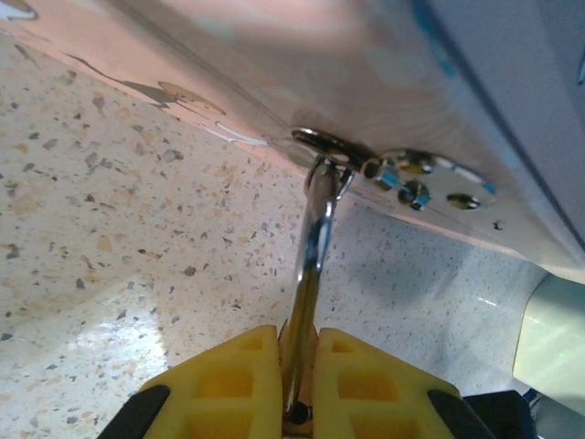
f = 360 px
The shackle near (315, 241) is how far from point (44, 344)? approx. 77mm
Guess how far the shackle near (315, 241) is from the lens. approx. 71mm
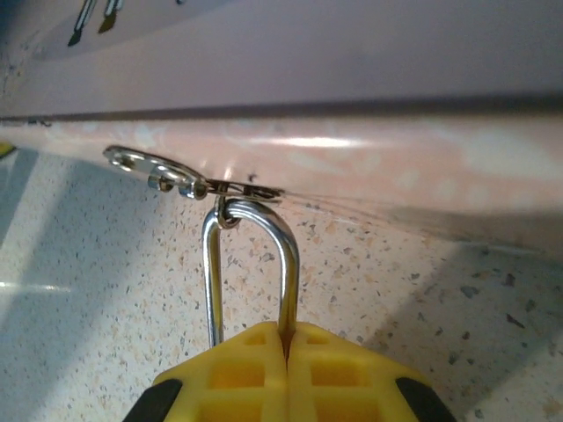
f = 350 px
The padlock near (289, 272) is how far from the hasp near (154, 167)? approx. 42mm
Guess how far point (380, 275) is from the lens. approx. 109mm
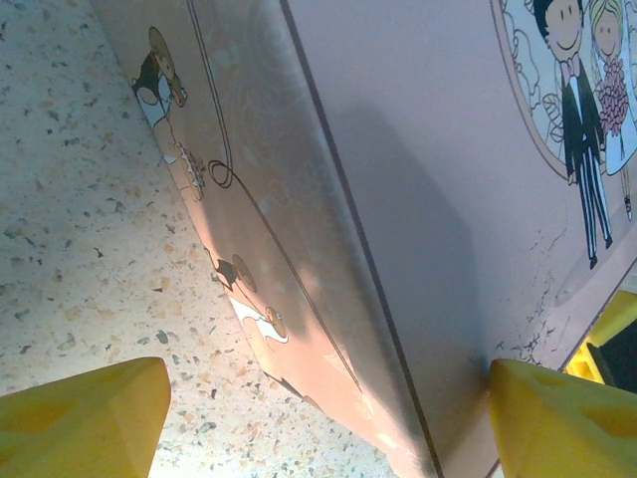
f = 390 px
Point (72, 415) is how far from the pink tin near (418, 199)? approx. 73mm
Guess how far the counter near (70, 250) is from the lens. approx. 114mm
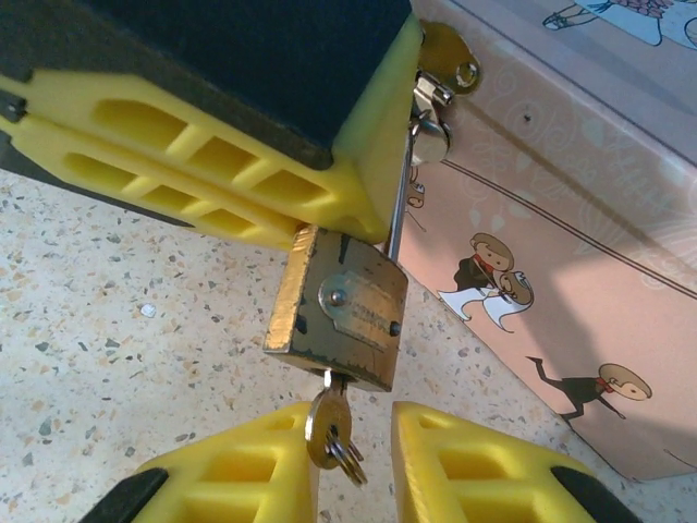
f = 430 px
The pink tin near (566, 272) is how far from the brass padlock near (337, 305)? approx. 67mm
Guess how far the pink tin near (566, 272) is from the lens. approx. 109mm
